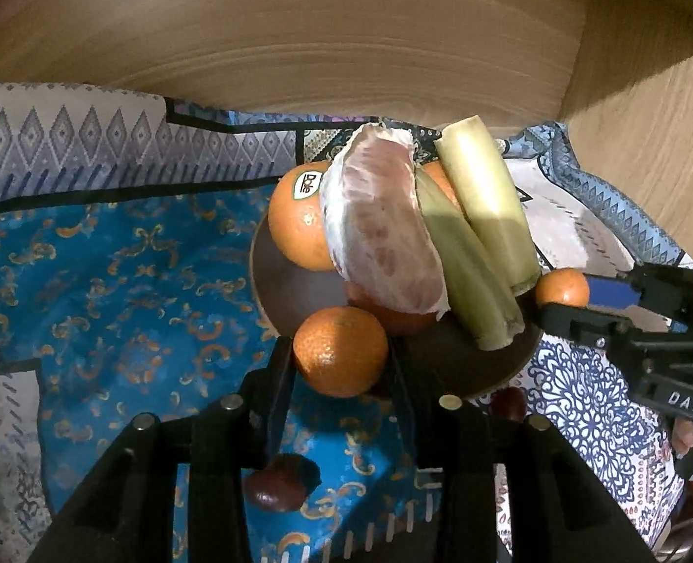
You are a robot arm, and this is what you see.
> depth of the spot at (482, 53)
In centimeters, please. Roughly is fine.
23 cm
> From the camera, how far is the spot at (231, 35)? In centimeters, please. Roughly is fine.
16 cm
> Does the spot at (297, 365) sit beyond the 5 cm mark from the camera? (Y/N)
Y
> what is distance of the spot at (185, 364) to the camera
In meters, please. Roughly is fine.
0.14 m
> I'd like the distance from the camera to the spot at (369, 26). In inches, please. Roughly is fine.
7 in
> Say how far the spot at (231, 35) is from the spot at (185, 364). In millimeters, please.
230 mm
